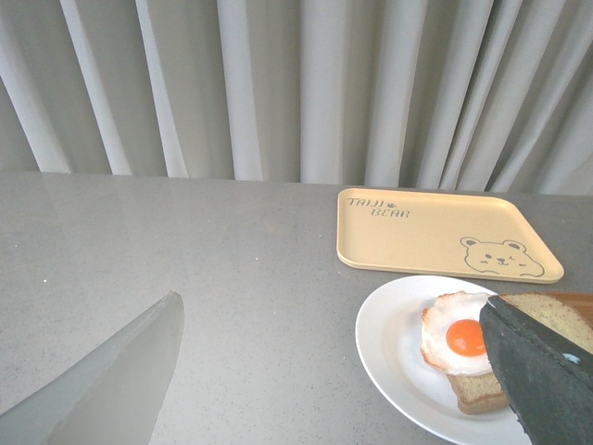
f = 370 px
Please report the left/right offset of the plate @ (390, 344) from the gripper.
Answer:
right 0.089 metres
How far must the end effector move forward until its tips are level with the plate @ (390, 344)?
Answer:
0.193 metres
